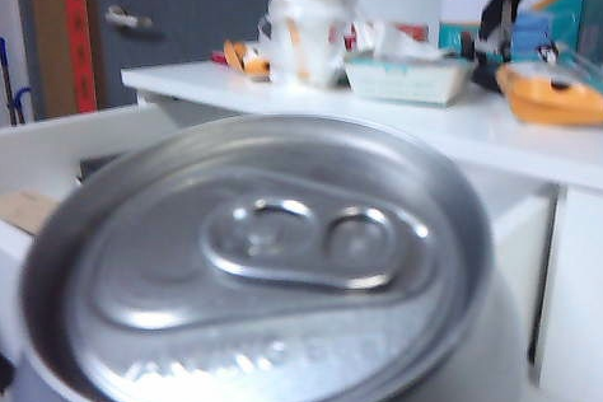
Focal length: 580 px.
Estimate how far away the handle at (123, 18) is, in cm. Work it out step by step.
True span ≈ 11.2 cm
Edge pixels: (107, 12), (146, 27)
Span in the image = √((146 - 107)² + (27 - 12)²) = 42 px
Distance from the camera = focal length · true span / span in the image = 580 · 11.2 / 42 = 154.7 cm
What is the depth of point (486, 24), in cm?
80.7
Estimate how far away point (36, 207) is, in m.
0.55
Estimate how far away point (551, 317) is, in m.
0.49
